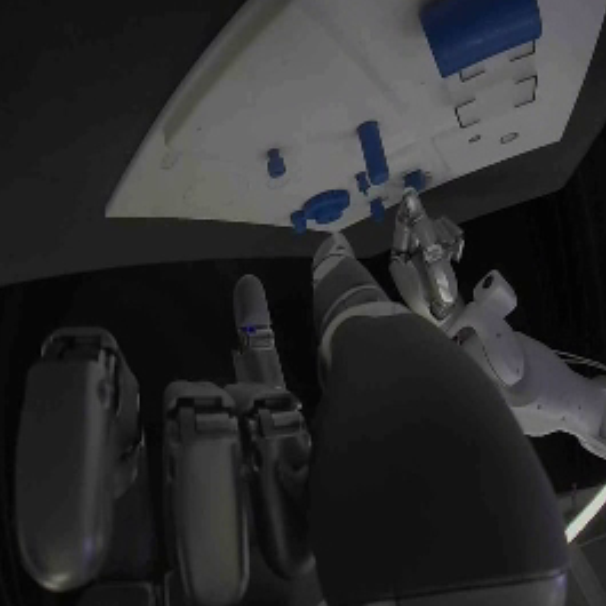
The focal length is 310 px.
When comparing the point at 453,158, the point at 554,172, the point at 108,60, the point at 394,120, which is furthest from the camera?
the point at 554,172

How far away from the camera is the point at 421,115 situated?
0.802 ft

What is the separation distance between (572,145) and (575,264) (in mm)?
1013

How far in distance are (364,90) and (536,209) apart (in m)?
1.345

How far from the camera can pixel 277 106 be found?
0.179 m

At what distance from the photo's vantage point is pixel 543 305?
1.069m

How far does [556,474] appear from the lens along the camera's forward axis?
1.010 m

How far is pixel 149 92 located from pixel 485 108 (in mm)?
240

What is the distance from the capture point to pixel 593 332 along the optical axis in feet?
3.210

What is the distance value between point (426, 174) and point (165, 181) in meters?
0.304

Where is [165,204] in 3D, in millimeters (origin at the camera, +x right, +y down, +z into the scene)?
(-130, -77, 274)

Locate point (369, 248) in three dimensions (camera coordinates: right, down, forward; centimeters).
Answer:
(17.0, -11.5, 77.8)

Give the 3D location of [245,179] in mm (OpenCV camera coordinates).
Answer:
(-54, -95, 284)

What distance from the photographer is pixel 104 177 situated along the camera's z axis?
210 mm

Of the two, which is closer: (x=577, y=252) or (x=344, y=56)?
(x=344, y=56)

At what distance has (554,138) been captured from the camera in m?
0.304

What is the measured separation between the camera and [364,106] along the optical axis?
200 millimetres

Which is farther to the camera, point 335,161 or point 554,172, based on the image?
point 554,172

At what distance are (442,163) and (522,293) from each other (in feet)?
3.512

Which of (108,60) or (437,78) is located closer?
(108,60)

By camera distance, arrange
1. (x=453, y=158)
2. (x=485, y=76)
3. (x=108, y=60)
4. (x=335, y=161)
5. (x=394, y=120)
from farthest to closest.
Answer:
1. (x=453, y=158)
2. (x=335, y=161)
3. (x=394, y=120)
4. (x=485, y=76)
5. (x=108, y=60)

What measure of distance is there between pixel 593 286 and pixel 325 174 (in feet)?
4.588

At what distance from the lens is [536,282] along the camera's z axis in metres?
1.082
